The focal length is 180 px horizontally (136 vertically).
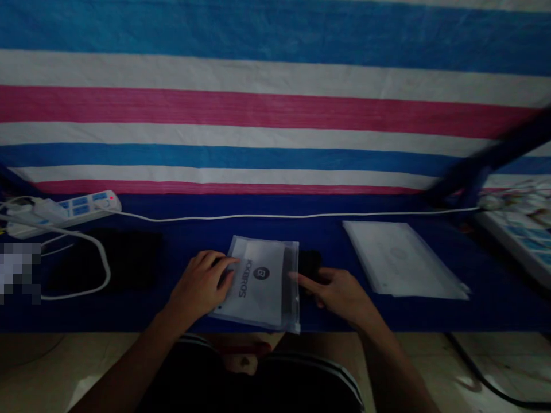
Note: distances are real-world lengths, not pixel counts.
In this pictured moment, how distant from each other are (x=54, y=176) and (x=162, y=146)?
0.32 metres

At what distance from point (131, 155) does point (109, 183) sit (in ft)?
0.45

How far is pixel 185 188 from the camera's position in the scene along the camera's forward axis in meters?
0.48

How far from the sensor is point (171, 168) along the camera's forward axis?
42.9 centimetres

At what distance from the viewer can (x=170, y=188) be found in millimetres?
468

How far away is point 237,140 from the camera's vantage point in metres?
0.41

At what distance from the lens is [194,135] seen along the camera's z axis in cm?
37.7

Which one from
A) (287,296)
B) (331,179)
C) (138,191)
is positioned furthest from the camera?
(331,179)

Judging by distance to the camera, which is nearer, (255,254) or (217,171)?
(255,254)

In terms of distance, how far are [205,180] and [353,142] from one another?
365mm

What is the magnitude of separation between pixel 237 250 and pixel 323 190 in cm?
35.1

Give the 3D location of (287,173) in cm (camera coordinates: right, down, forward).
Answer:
(2.9, -12.0, 52.3)

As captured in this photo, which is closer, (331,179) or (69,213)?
(69,213)

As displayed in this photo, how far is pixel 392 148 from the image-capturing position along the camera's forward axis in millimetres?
504

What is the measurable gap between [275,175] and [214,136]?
8.15 inches

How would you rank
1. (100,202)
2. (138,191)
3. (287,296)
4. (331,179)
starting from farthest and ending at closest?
(331,179)
(138,191)
(100,202)
(287,296)

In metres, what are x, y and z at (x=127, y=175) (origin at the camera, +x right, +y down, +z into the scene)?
(-0.388, -0.112, 0.407)

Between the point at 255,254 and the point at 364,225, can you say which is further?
the point at 364,225

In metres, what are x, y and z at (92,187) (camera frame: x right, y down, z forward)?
(-0.505, -0.072, 0.403)

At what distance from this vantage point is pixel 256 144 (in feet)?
1.39

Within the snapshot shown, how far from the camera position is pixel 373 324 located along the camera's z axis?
0.26 meters

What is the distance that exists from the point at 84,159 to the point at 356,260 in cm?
69.2

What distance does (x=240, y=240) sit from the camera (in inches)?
15.60
